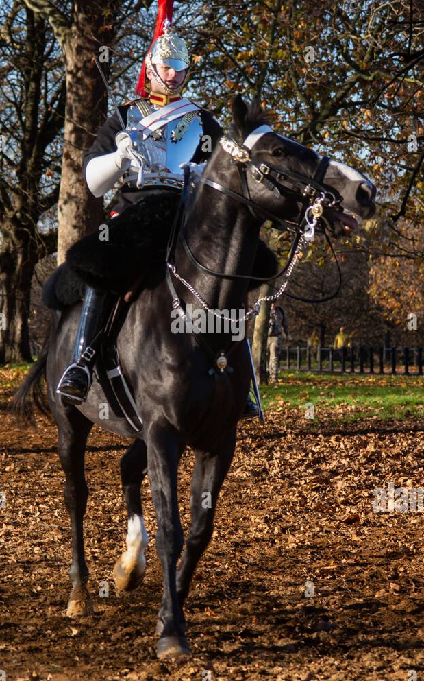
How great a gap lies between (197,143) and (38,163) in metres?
20.2

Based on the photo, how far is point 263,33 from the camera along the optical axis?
1684 centimetres

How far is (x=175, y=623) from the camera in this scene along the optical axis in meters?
5.69

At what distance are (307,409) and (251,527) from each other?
25.0ft

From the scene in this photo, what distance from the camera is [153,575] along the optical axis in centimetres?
803

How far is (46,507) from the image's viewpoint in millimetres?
11170

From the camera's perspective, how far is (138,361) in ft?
19.9

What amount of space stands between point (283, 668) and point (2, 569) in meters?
3.62

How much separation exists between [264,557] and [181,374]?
3.42m

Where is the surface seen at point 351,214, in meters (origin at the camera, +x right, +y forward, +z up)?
(0.71, 5.13, 0.64)

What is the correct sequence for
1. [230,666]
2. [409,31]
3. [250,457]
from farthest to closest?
[250,457], [409,31], [230,666]

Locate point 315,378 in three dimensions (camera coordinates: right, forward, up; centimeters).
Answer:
(281, 2733, -102)

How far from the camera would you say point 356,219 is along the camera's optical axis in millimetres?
5133

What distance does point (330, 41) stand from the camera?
16155 millimetres

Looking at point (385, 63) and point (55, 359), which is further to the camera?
point (385, 63)

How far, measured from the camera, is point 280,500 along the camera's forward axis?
11.3 metres

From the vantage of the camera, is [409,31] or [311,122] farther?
[311,122]

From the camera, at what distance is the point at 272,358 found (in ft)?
83.4

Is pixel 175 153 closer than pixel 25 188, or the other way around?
pixel 175 153

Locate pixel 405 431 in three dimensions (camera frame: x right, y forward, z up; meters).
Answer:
(2.94, 15.32, -1.39)

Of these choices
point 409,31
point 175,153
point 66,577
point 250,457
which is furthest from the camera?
point 250,457

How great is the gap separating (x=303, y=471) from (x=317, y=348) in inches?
1166

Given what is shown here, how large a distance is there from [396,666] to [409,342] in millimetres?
47954
